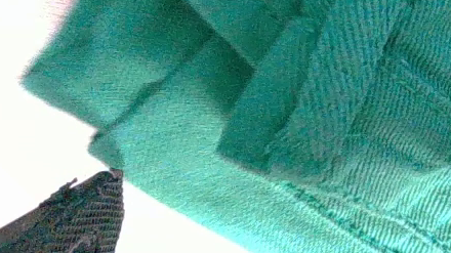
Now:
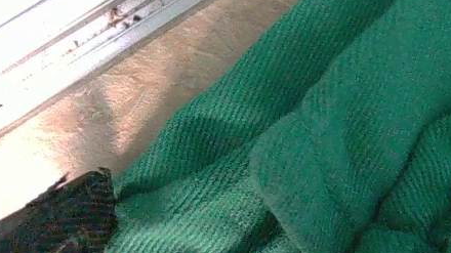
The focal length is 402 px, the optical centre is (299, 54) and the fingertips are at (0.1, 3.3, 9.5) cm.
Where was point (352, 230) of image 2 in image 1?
[273, 18]
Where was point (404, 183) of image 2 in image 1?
out of view
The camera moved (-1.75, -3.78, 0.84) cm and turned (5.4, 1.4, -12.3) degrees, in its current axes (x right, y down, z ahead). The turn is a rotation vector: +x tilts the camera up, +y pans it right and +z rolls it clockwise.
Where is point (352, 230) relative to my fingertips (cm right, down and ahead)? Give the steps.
Match in image 1: (273, 18)
Lens distortion: small
With the camera's turn undone = (273, 18) rotated by (-5.4, -1.4, 12.3) degrees = (268, 50)
Shift in y = 50 - 230 = -180 px
Pixels from centre = 50 - 54 = -4 px
Depth = (focal length · move down - pixels from centre · move ahead) / shift = (402 · (-3.78) - (-4) · 0.84) / (-180) = (-1519.56 - (-3.36)) / (-180) = -1516.2 / (-180) = 8.4 cm
Right of the camera = (x - centre x) · depth / focal length = (352 - 299) · 8.4 / 402 = 1.1 cm
Down from the camera = (y - centre y) · depth / focal length = (230 - 54) · 8.4 / 402 = 3.7 cm
Offset = (right, down, depth) - fingertips = (1.1, 3.7, 8.4) - (0.1, 3.3, 9.5) = (1.0, 0.4, -1.1) cm
Between the fingers? yes
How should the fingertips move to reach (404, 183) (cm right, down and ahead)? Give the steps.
Match in image 1: out of view, so can't triangulate
Depth ≈ 8.9 cm
Right of the camera = (x - centre x) · depth / focal length = (404 - 299) · 8.9 / 402 = 2.3 cm
Down from the camera = (y - centre y) · depth / focal length = (183 - 54) · 8.9 / 402 = 2.9 cm
Offset = (right, down, depth) - fingertips = (2.3, 2.9, 8.9) - (0.1, 3.3, 9.5) = (2.2, -0.4, -0.6) cm
Between the fingers? maybe
